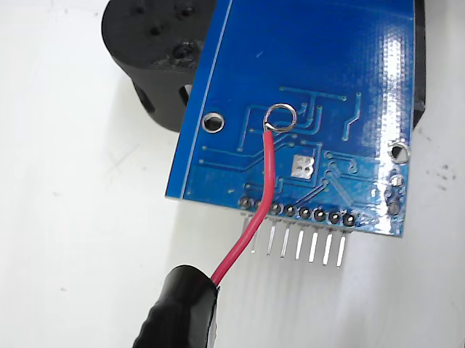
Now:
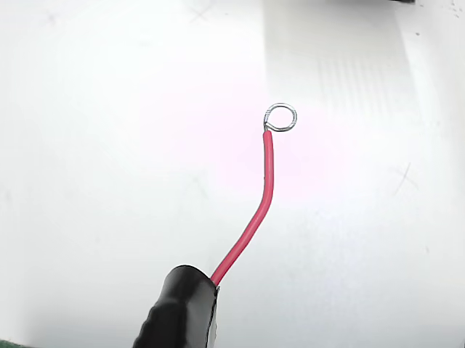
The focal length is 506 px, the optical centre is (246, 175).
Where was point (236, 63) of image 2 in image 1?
[141, 245]
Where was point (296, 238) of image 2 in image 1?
out of view
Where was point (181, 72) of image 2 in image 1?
[87, 244]
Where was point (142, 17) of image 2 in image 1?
[64, 156]
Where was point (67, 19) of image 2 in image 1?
[0, 139]
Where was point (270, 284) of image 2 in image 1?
out of view
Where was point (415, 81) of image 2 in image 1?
[342, 296]
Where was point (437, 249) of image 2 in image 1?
out of view
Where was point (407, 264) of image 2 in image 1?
out of view
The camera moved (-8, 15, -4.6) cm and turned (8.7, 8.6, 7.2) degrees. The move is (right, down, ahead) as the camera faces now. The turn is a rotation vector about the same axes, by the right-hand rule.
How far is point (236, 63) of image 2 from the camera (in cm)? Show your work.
In image 1: (141, 245)
Lens distortion: small
With the camera's turn undone = (141, 245) rotated by (-8.7, -8.6, -7.2) degrees = (69, 349)
Shift in y = 349 - 63 = 286 px
Pixels from centre = 349 - 175 = 174 px
Depth = (focal length × move down - pixels from centre × move ahead) / shift = (506 × 15 - 174 × (-4.6)) / 286 = (7590 - (-800.4)) / 286 = 8390.4 / 286 = 29.3 cm
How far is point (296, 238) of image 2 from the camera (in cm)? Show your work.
In image 1: out of view, so can't triangulate
Depth by eye ≈ 23.8 cm
